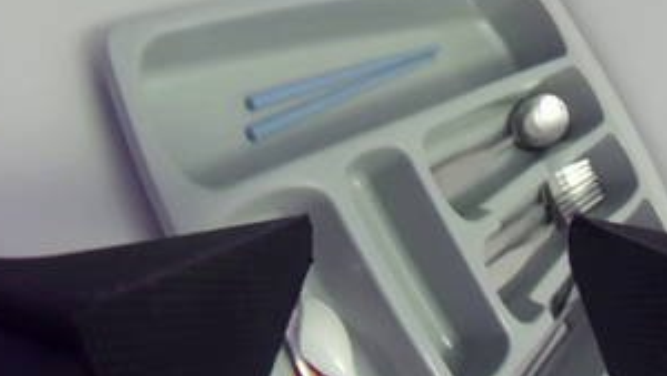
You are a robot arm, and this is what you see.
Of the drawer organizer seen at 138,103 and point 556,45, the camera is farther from point 556,45.
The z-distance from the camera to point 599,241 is 85 mm.
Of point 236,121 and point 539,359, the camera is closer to point 236,121.
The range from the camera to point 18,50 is 193 mm.
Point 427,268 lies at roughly 256 mm from the camera.
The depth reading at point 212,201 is 191 mm.
